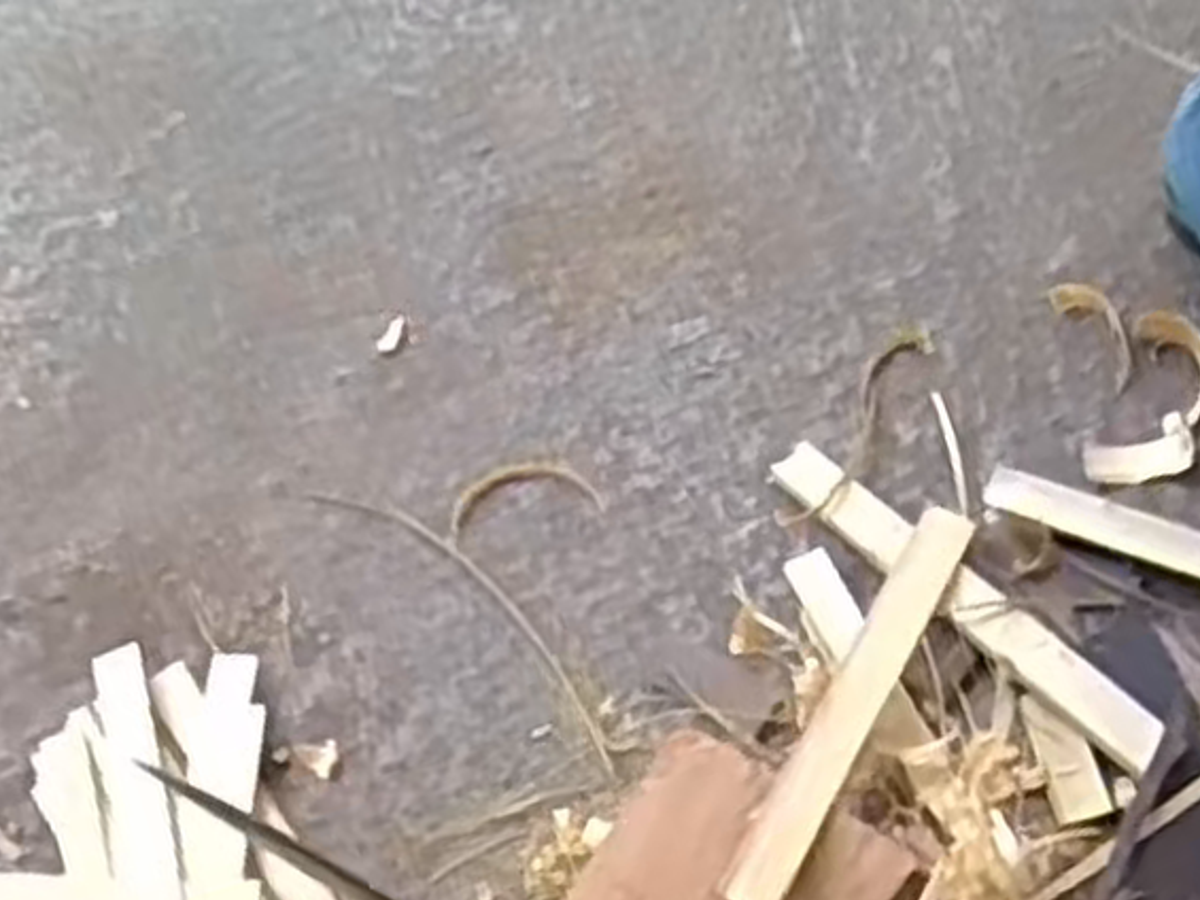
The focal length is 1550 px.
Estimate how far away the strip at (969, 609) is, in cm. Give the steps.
Opposite edges: (786, 456), (1154, 754)
True size: about 21.5 cm
Size in the image = sqrt((1154 - 786)^2 + (754 - 456)^2) = 474 px
Distance from the camera = focal length * true size / size in the image = 1550 * 21.5 / 474 = 70.3 cm
